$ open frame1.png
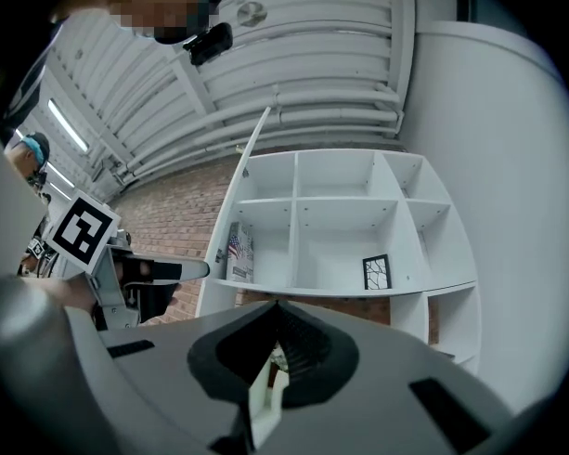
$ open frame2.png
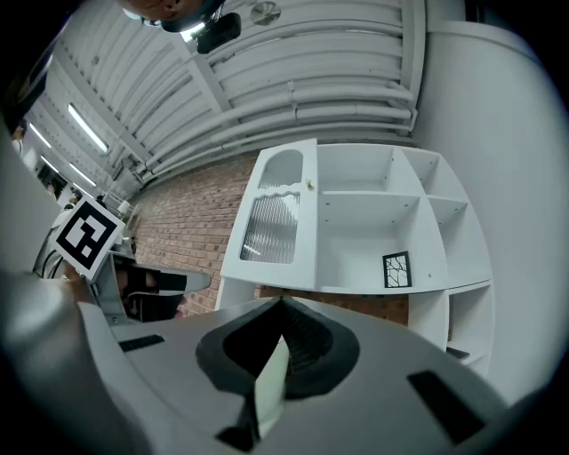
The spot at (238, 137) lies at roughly 1.177m from the camera.
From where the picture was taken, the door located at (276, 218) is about 0.427m away.
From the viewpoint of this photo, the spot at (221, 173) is 1.228m away.
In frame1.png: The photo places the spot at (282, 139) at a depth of 1.215m.
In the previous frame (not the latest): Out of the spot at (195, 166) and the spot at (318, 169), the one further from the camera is the spot at (195, 166).
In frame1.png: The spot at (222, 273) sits 0.493m from the camera.
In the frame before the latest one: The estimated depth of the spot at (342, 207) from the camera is 0.513m.
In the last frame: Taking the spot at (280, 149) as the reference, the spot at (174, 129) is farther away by 0.703m.
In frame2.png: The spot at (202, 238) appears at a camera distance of 0.899m.
